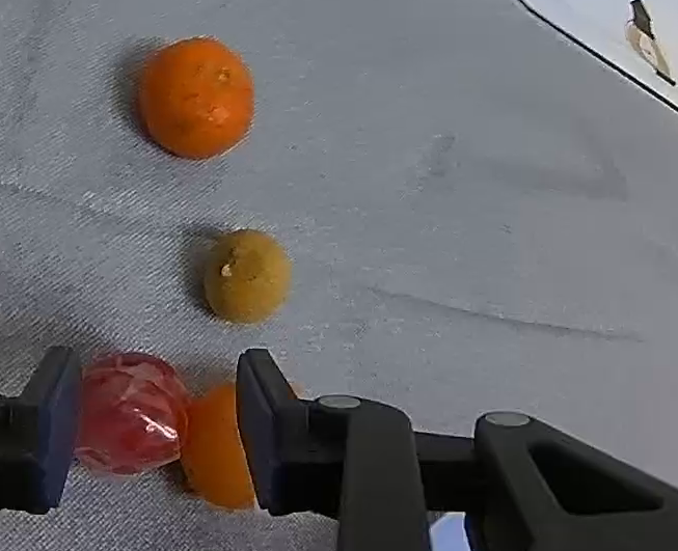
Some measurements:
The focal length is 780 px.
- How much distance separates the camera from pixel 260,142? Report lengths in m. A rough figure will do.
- About 0.27m.
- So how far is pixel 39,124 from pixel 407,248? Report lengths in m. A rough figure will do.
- About 0.15m.
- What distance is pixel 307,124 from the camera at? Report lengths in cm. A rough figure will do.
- About 29cm.
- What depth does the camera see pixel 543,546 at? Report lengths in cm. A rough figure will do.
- About 7cm.
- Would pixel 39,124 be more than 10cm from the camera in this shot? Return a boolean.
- True
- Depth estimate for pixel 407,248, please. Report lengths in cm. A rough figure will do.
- About 31cm.
